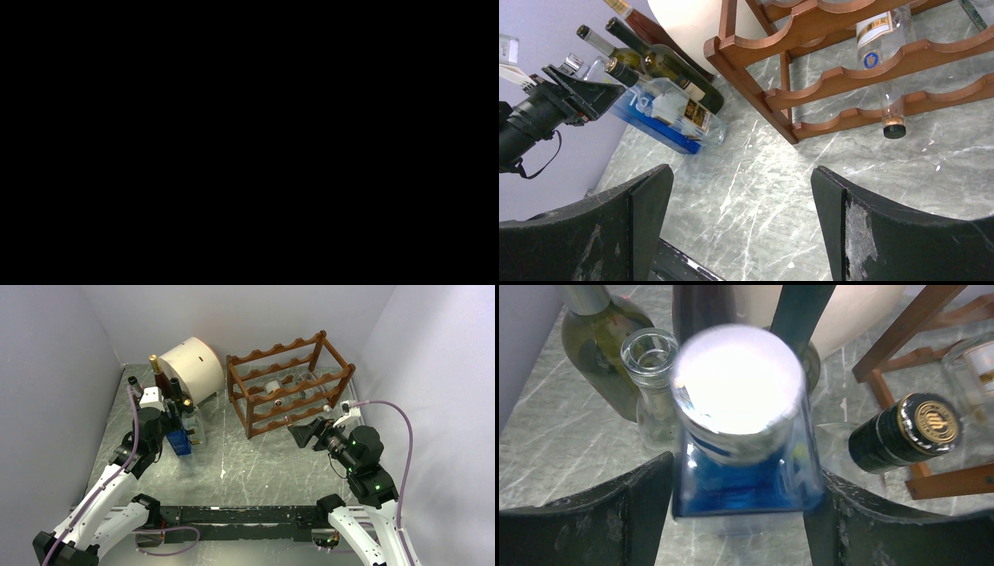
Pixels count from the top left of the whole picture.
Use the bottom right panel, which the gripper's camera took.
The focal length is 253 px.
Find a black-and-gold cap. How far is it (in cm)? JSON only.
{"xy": [910, 431], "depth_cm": 10.2}
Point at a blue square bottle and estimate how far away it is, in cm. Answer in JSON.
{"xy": [744, 478], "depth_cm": 11.8}
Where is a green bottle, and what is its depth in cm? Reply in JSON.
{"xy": [601, 349], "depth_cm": 18.8}
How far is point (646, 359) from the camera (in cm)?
12.9
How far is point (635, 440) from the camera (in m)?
0.37
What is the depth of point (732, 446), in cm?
10.1
